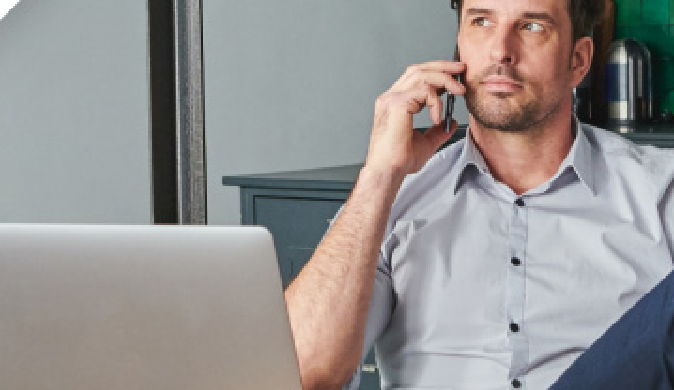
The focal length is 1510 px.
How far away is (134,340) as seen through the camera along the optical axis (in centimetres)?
133

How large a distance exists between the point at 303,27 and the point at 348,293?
7.85 ft

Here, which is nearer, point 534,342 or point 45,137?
point 534,342

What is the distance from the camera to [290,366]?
4.30ft

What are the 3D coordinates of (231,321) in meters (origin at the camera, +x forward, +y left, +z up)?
(1.30, 0.09, -0.11)

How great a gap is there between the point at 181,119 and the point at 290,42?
46cm

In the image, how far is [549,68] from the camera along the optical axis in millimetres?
2097

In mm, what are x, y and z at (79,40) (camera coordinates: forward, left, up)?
(3706, 623, 376)

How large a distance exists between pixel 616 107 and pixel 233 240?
3534 mm

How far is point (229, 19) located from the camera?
399 cm

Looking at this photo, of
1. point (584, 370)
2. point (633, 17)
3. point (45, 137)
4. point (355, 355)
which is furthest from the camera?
point (633, 17)

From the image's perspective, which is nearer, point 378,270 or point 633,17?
point 378,270

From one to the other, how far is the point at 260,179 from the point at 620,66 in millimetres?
1602

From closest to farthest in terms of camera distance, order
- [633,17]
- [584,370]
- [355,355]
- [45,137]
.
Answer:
[584,370], [355,355], [45,137], [633,17]

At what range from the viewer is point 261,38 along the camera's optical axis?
4.09 metres

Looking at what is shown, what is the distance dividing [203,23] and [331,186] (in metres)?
0.79

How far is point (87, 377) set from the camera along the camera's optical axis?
1.38m

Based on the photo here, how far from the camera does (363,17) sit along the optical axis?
4.47 meters

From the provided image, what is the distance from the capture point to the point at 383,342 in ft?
6.86

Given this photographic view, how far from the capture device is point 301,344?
191 cm

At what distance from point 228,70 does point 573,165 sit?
2.02 m

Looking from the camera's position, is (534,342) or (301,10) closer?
(534,342)

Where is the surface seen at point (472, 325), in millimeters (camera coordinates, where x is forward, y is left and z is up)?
(2037, -183, -176)
